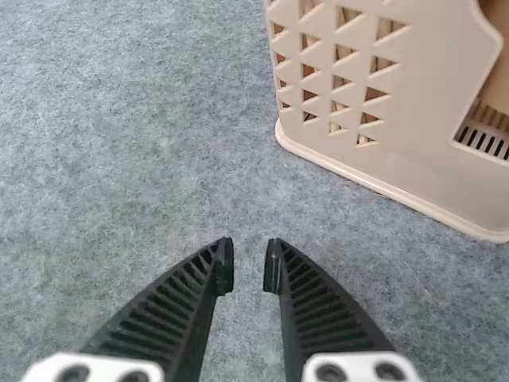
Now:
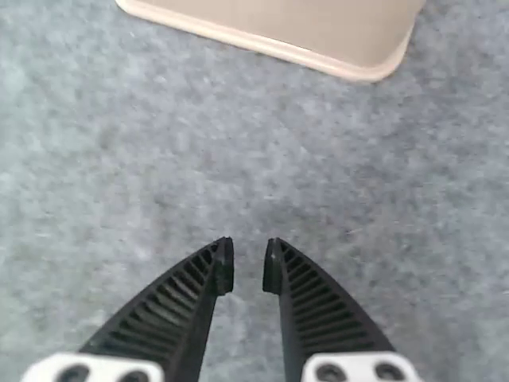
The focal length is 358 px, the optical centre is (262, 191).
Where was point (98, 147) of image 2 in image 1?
[241, 250]
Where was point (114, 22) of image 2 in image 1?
[272, 153]
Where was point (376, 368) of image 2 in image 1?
on the gripper
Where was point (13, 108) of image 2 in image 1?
[181, 204]
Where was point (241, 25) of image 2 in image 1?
[380, 175]
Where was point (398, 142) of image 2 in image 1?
out of view
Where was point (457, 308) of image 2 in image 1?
out of view
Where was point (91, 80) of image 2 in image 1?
[246, 194]
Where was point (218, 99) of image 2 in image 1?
[349, 229]
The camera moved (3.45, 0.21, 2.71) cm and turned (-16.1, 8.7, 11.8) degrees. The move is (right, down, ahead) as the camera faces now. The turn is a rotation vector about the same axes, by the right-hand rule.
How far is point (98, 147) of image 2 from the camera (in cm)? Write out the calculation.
In image 1: (241, 250)
Lens distortion: small
Without the rotation = (241, 250) rotated by (16.1, -8.7, -11.8) degrees = (188, 158)
Shift in x = 188 − 98 = 90 px
Pixels from centre = 188 − 262 = -74 px
Depth = (focal length × move right − pixels from centre × move ahead) ÷ shift = (358 × 3.45 − (-74) × 2.71) ÷ 90 = (1235.1 − (-200.54)) ÷ 90 = 1435.64 ÷ 90 = 16.0 cm
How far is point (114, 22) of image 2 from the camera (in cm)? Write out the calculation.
In image 1: (272, 153)
Lens distortion: small
Without the rotation = (272, 153) rotated by (16.1, -8.7, -11.8) degrees = (196, 49)
Shift in x = 196 − 114 = 82 px
Pixels from centre = 196 − 262 = -66 px
Depth = (focal length × move right − pixels from centre × move ahead) ÷ shift = (358 × 3.45 − (-66) × 2.71) ÷ 82 = (1235.1 − (-178.86)) ÷ 82 = 1413.96 ÷ 82 = 17.2 cm
